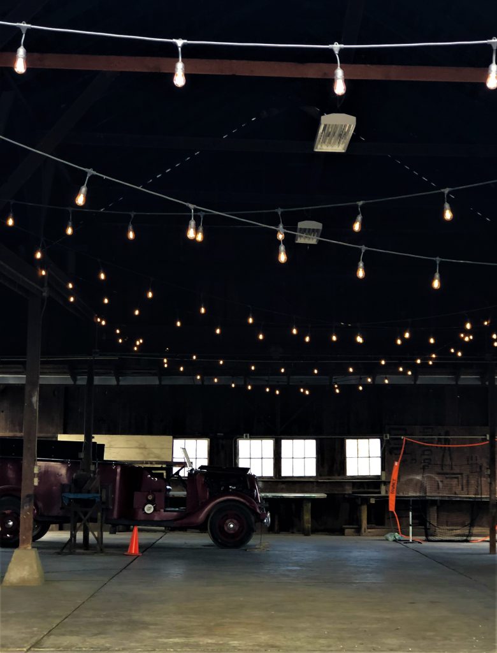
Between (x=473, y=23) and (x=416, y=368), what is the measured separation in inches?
586

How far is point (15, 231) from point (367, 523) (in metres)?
13.4

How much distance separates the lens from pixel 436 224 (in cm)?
1400

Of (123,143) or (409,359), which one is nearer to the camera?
(123,143)

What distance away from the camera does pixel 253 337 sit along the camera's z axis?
813 inches

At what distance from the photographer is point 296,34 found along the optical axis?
9.52 m

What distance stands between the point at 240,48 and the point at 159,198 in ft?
16.8

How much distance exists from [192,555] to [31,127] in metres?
8.46

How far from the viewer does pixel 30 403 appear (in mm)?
11531

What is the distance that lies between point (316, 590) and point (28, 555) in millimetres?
3717

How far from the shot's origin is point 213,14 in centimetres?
913

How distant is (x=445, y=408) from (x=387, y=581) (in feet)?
41.6

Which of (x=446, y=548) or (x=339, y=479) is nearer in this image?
(x=446, y=548)

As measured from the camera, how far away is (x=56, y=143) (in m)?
9.84

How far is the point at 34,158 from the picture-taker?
993 cm

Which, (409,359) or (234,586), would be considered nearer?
(234,586)

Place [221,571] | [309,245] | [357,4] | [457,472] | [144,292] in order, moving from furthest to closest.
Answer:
1. [457,472]
2. [144,292]
3. [309,245]
4. [221,571]
5. [357,4]

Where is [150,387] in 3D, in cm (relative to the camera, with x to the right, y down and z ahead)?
(-283, 175, 2400)

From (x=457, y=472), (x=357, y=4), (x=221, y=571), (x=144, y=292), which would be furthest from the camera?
(x=457, y=472)

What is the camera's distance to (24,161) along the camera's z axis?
9.96 metres

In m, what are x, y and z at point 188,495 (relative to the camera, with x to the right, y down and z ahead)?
(-1.21, 3.41, 16.89)

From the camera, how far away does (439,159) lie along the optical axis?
12.2 metres

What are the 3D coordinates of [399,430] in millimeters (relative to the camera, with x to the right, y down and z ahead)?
(4236, 2911, 23469)
